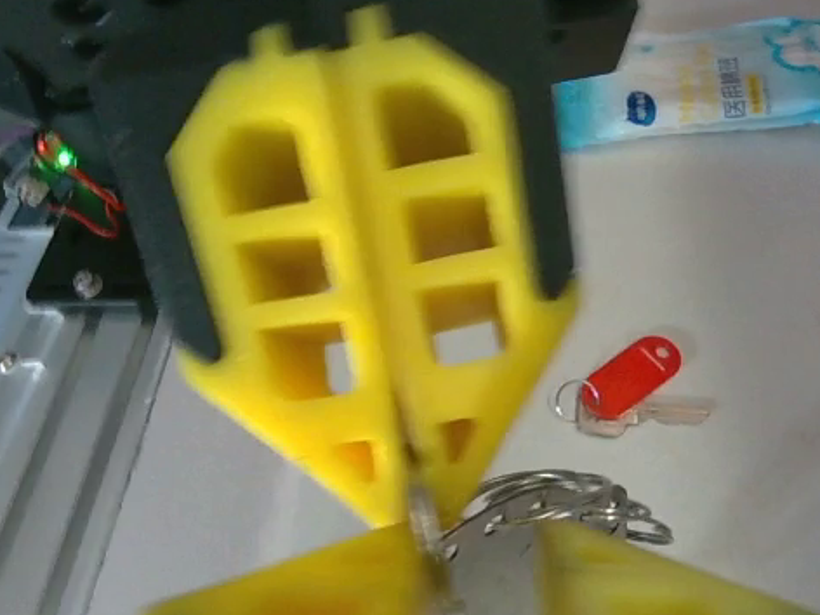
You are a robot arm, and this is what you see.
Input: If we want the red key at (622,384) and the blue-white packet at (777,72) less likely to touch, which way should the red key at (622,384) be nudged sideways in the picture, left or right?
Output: left
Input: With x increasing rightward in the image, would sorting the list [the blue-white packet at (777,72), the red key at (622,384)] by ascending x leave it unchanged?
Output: no
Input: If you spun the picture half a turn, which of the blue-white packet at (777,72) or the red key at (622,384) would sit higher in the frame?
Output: the red key
